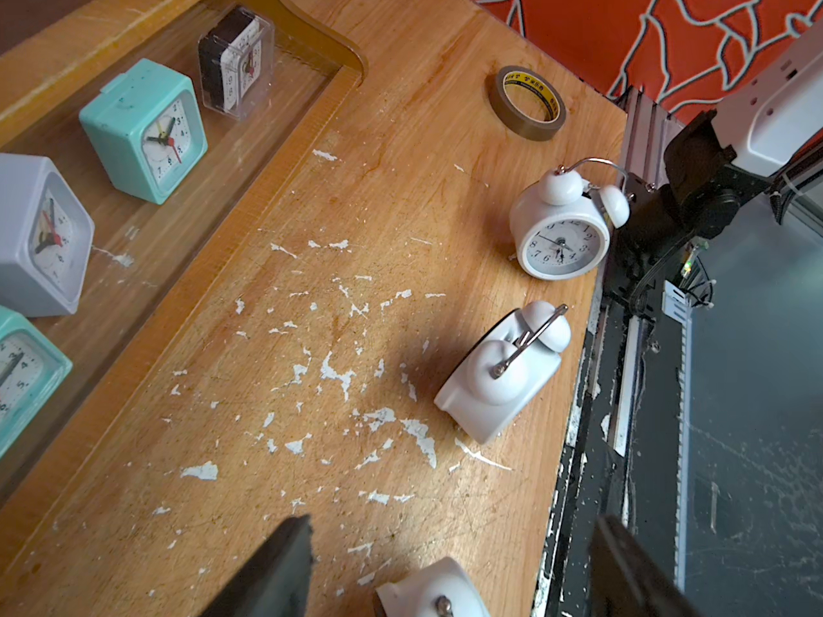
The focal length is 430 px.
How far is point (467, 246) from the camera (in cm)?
40.7
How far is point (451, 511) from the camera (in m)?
0.297
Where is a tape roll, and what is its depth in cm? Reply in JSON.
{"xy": [535, 129], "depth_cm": 50.9}
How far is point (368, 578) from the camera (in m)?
0.261
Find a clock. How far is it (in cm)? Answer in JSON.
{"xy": [140, 121], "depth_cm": 24.6}
